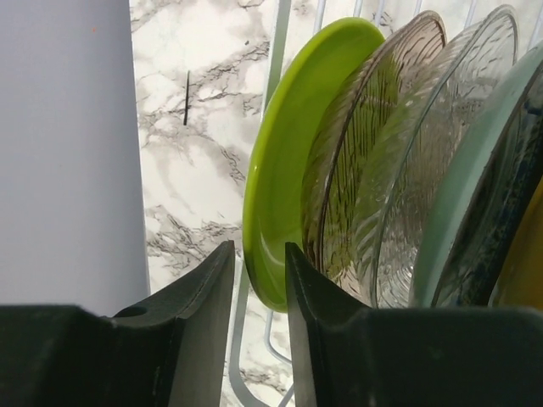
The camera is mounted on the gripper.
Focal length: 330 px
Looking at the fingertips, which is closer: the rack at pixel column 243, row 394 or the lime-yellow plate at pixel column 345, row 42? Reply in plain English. The lime-yellow plate is nearer.
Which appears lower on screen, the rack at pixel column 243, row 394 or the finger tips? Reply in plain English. In the photo, the rack at pixel column 243, row 394 appears lower than the finger tips.
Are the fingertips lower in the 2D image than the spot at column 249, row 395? No.
